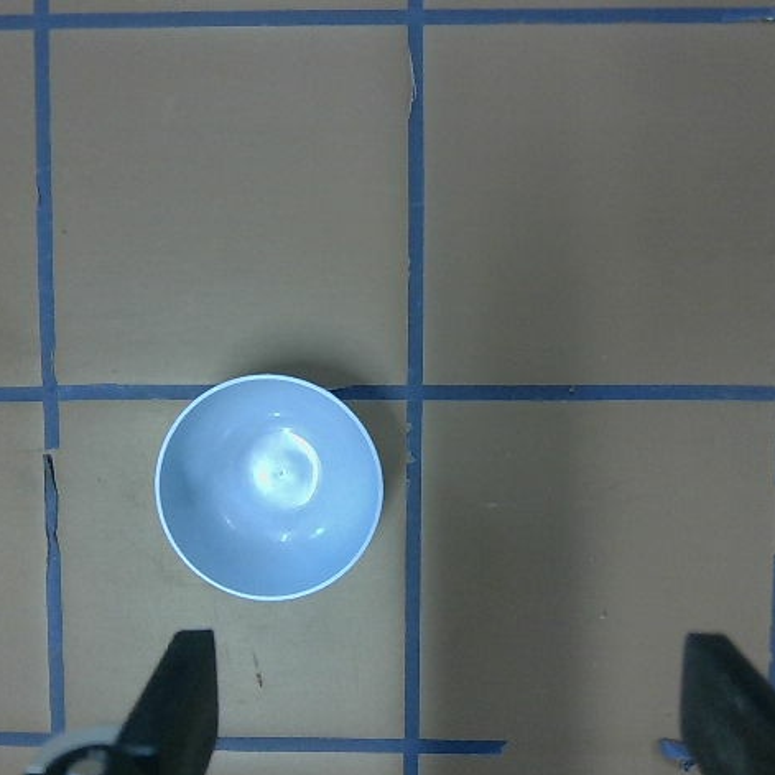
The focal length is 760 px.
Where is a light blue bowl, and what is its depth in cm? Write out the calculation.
Location: (269, 484)
Edge pixels: (155, 487), (382, 487)
Size in the image = 382 - 155 = 227 px
True size ≈ 13.8 cm
Distance from the camera = focal length × true size / size in the image = 760 × 13.8 / 227 = 46.2 cm
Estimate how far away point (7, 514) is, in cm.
52.1
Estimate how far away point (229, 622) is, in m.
0.523
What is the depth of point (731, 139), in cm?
48.4
